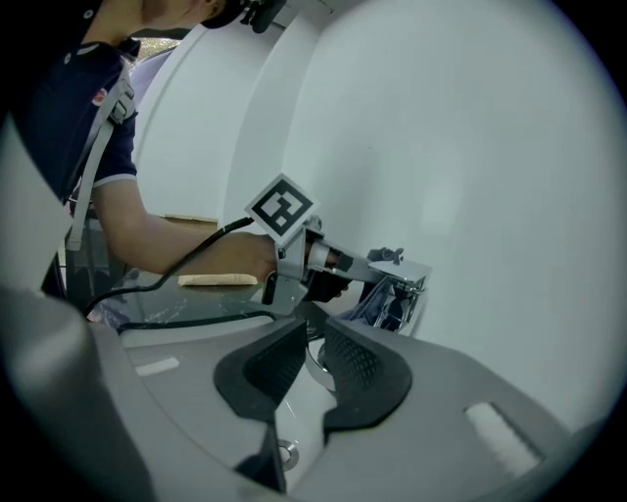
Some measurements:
Between the spot at (280, 195) and the spot at (196, 185), the one that lies farther from the camera is the spot at (196, 185).
Between the spot at (356, 165) and the spot at (393, 311), the one that lies farther from the camera is the spot at (356, 165).
As far as I can tell, the spot at (423, 164) is 190 mm from the camera.
The camera sees the spot at (395, 284) at a depth of 153 mm.
In camera coordinates, the spot at (271, 260) has a depth of 187 mm.
The spot at (423, 164) and the spot at (196, 185) sit about 912 mm from each other.
